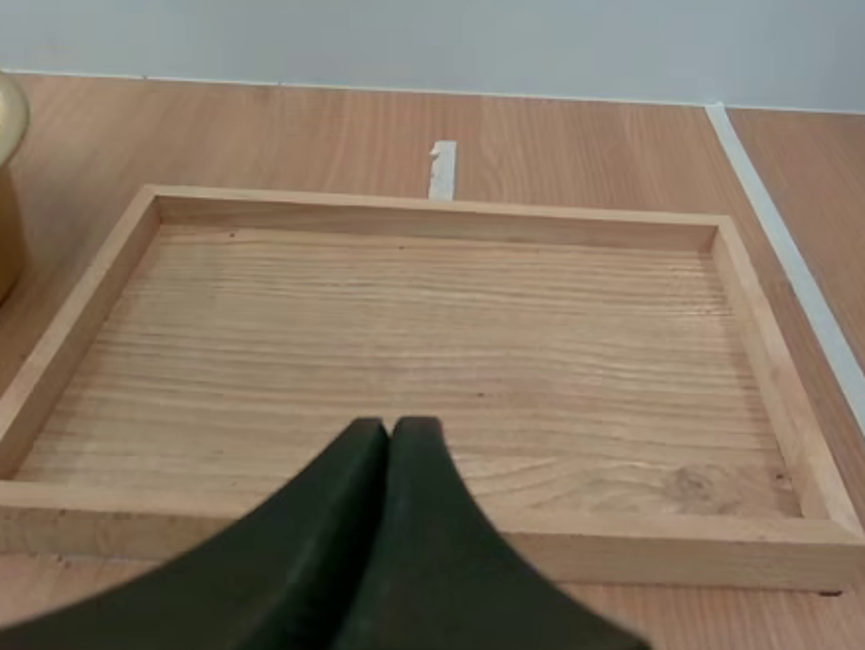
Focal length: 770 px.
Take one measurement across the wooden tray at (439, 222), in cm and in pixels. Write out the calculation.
Physical size ≈ 26.1 cm
Edge pixels: (23, 366), (812, 406)
Apparent size = √((812 − 23)² + (406 − 366)²) = 790 px
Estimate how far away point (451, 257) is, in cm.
32.9
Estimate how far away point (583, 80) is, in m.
0.463
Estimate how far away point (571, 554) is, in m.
0.216
